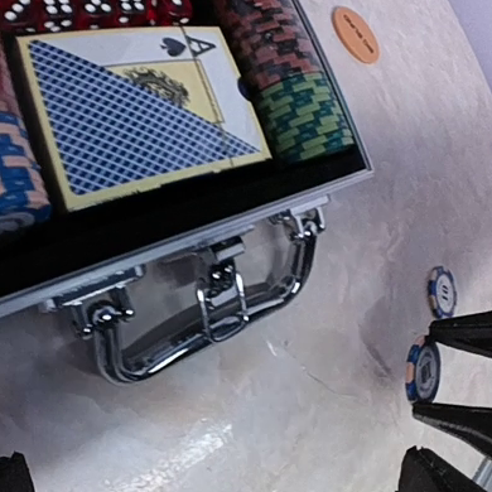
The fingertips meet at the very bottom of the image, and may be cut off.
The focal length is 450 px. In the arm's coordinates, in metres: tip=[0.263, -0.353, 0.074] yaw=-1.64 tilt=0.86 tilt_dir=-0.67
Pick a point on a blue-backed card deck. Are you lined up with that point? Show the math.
Blue-backed card deck: at (144, 110)
Where the gripper would land, going straight down: (111, 439)
Offset right in the picture ≈ -0.001 m
Offset up in the picture ≈ 0.113 m
Picture right, in the arm's axes = (cos(yaw), sin(yaw)) = (cos(-1.64), sin(-1.64)) = (-0.069, -0.998)
Picture up, in the arm's axes = (-sin(yaw), cos(yaw)) = (0.998, -0.069)
Move = offset right * picture right + offset up * picture up = -0.001 * (-0.069, -0.998) + 0.113 * (0.998, -0.069) = (0.113, -0.007) m
Target = tip + move = (0.263, -0.353) + (0.113, -0.007) = (0.376, -0.360) m
Length of the move = sqrt(0.113^2 + (-0.007)^2) = 0.113 m
Lined up (within 0.02 m)? 0.113 >= 0.02, so no
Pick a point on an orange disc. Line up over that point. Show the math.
Orange disc: at (353, 32)
Where the gripper would land, going straight down: (111, 439)
Offset right in the picture ≈ 0.167 m
Offset up in the picture ≈ 0.252 m
Picture right, in the arm's axes = (cos(yaw), sin(yaw)) = (cos(-1.64), sin(-1.64)) = (-0.069, -0.998)
Picture up, in the arm's axes = (-sin(yaw), cos(yaw)) = (0.998, -0.069)
Move = offset right * picture right + offset up * picture up = 0.167 * (-0.069, -0.998) + 0.252 * (0.998, -0.069) = (0.240, -0.184) m
Target = tip + move = (0.263, -0.353) + (0.240, -0.184) = (0.503, -0.537) m
Length of the move = sqrt(0.240^2 + (-0.184)^2) = 0.302 m
Lined up before moving (within 0.02 m)? 0.302 >= 0.02, so no
